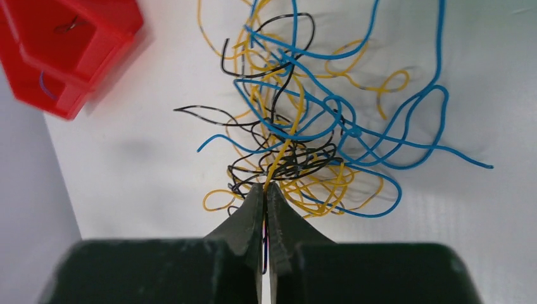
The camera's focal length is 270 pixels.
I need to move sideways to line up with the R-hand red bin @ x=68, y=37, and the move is 22.9cm to the left.
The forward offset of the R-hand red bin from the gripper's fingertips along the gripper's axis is 21.9cm.
